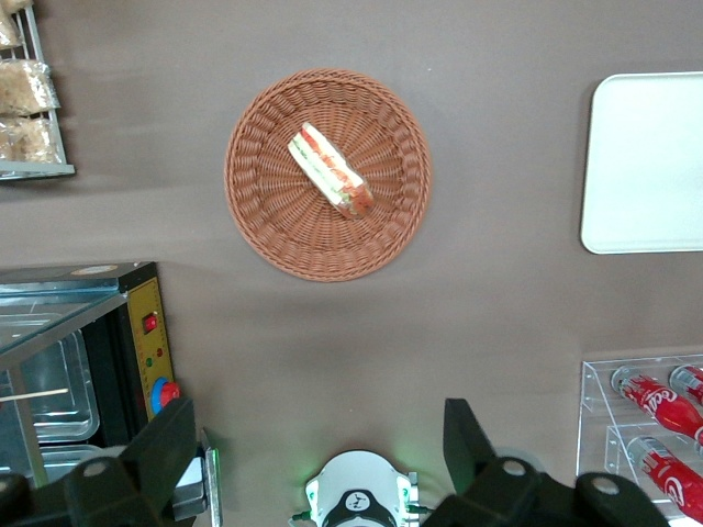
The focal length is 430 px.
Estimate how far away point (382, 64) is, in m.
0.62
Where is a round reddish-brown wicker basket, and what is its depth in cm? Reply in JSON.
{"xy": [275, 220], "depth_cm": 65.4}
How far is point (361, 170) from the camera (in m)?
0.64
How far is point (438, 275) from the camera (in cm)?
68.7
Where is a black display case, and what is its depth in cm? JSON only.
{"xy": [76, 352], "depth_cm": 59.8}
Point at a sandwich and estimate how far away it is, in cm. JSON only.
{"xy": [330, 169], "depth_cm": 54.8}
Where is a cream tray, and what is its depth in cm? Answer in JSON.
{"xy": [649, 165], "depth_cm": 64.5}
